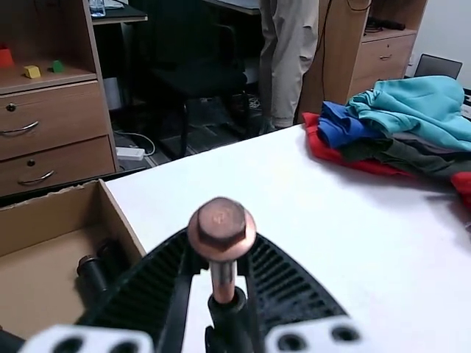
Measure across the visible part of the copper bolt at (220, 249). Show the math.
Real size ≈ 1.9 cm
Edges: (188, 237), (240, 257)
Size in pixels = √((240 − 188)² + (257 − 237)²) = 56 px
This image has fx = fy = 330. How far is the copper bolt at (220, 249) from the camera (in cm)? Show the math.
Distance from the camera = focal length × real size / size in pixels = 330 × 1.9 / 56 = 11.2 cm
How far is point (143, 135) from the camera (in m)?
2.038
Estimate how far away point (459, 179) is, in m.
0.379
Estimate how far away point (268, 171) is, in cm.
44.5
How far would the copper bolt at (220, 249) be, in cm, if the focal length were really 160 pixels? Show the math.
Distance from the camera = focal length × real size / size in pixels = 160 × 1.9 / 56 = 5.4 cm
